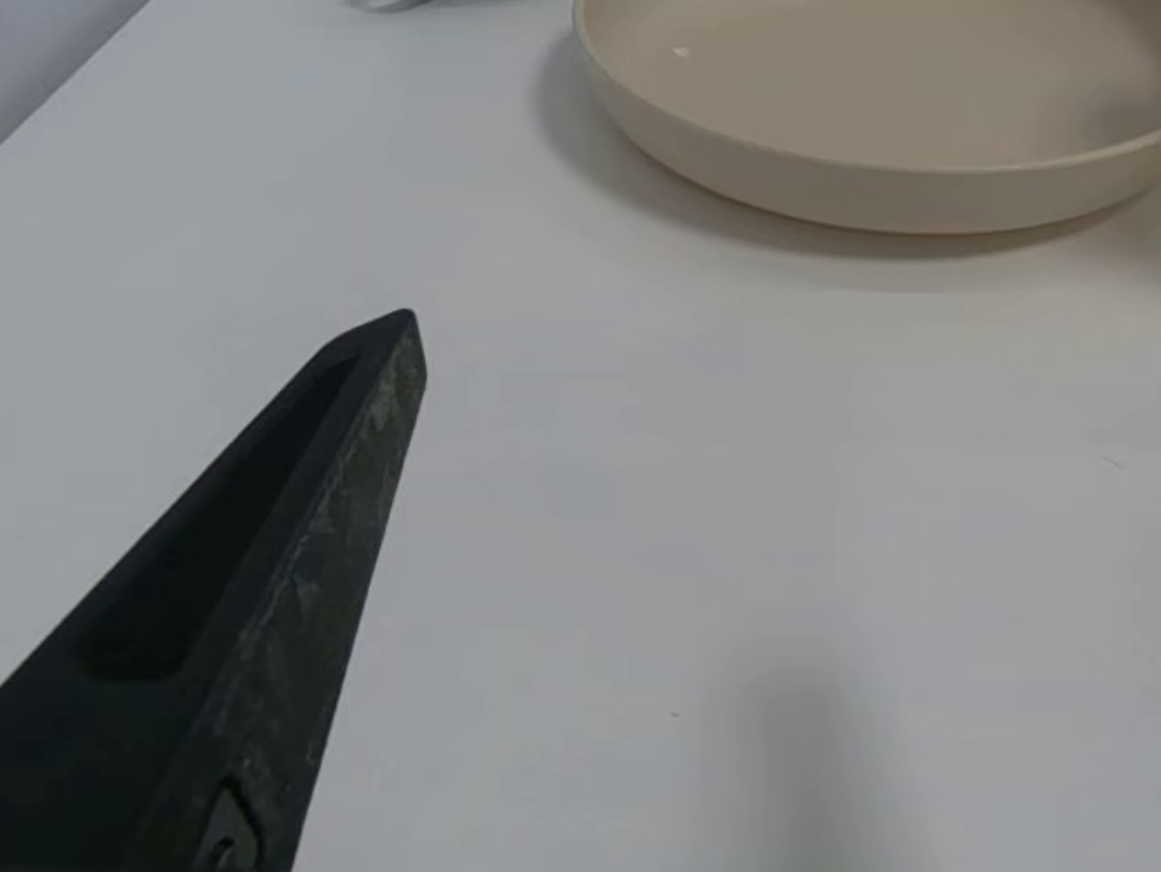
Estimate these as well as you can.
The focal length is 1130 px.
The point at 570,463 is 0.0 centimetres above the tabletop.
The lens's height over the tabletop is 17.7 centimetres.
